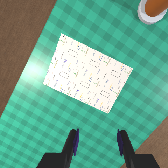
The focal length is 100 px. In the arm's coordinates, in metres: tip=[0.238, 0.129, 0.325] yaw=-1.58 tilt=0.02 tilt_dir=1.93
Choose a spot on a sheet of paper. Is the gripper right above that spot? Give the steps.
Sheet of paper: at (86, 74)
Spot straight below the gripper: (99, 86)
Error right in the picture ≈ -0.050 m
Error up in the picture ≈ 0.051 m
Picture right, in the arm's axes = (cos(yaw), sin(yaw)) = (cos(-1.58), sin(-1.58)) = (-0.009, -1.000)
Picture up, in the arm's axes = (-sin(yaw), cos(yaw)) = (1.000, -0.009)
Move = error right × picture right + error up × picture up = -0.050 × (-0.009, -1.000) + 0.051 × (1.000, -0.009) = (0.051, 0.050) m
New position = tip + move = (0.238, 0.129) + (0.051, 0.050) = (0.289, 0.179) m
Distance to move = √(0.051² + 0.050²) = 0.071 m
Lined up (within 0.02 m)? 0.071 ≥ 0.02, so no
